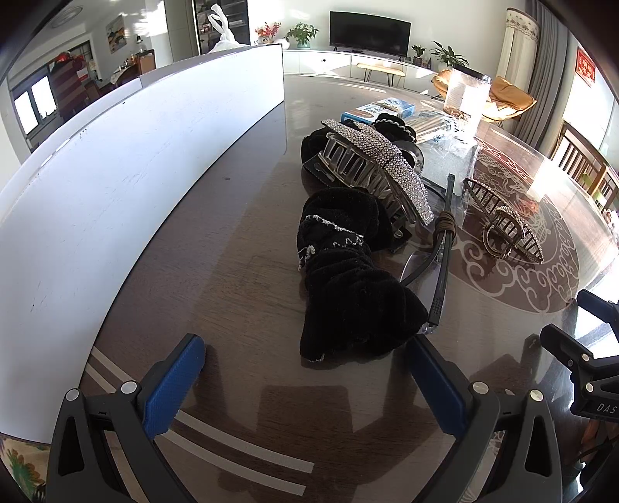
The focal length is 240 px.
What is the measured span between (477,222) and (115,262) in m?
0.282

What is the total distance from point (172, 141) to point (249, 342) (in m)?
0.154

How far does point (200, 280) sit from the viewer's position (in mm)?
137

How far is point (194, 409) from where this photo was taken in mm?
96

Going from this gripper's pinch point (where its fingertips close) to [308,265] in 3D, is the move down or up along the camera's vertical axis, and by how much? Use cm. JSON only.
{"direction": "up", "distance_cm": 3.6}

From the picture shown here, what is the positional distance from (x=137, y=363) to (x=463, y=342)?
0.624 feet

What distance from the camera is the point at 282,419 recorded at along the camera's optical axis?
0.313 feet

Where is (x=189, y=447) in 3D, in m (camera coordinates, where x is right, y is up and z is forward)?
(-0.057, -0.090, 0.084)

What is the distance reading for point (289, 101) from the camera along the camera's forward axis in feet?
1.025

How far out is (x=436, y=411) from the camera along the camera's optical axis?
69 mm

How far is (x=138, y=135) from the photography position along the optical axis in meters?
0.108

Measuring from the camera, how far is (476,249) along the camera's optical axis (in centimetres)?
14.8

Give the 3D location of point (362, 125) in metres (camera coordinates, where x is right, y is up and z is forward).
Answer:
(0.039, 0.093, 0.132)

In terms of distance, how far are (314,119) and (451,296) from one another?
261mm

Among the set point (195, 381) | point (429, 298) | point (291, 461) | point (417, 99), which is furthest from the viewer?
point (417, 99)

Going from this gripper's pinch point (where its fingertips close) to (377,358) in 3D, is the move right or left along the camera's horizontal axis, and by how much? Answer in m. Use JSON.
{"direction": "right", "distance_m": 0.038}

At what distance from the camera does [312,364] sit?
0.361 feet

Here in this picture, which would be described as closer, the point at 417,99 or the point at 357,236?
the point at 357,236

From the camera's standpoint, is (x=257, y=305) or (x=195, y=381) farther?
(x=257, y=305)

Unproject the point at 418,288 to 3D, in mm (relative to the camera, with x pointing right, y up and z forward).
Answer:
(69, -12, 132)

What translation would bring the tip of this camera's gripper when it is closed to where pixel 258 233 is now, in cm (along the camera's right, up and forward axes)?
(-2.9, 5.8, 2.6)

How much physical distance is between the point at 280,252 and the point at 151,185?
0.107 m

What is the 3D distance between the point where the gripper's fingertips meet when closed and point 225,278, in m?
0.055

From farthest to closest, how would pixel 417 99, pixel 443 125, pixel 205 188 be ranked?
pixel 417 99
pixel 443 125
pixel 205 188

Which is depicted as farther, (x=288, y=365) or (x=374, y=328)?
(x=288, y=365)

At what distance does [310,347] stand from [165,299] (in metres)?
0.094

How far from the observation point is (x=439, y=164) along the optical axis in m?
0.187
